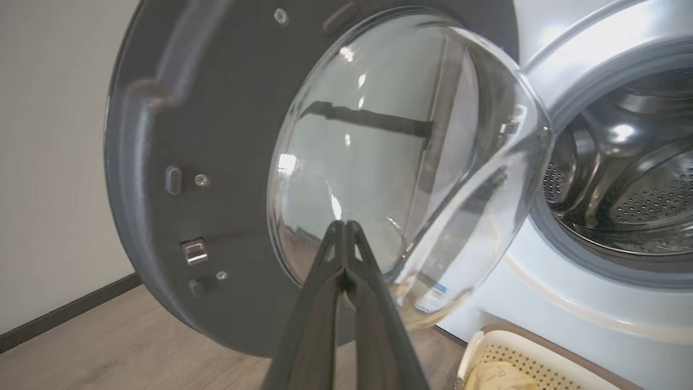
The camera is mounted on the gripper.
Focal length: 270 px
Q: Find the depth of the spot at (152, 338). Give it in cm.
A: 62.8 cm
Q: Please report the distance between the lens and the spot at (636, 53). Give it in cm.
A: 28.8 cm
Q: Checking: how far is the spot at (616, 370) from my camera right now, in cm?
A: 40.9 cm
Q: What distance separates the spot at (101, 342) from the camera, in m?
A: 0.611 m
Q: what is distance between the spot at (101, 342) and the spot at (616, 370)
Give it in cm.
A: 106.8 cm
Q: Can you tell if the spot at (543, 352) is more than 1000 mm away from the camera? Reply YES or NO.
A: NO
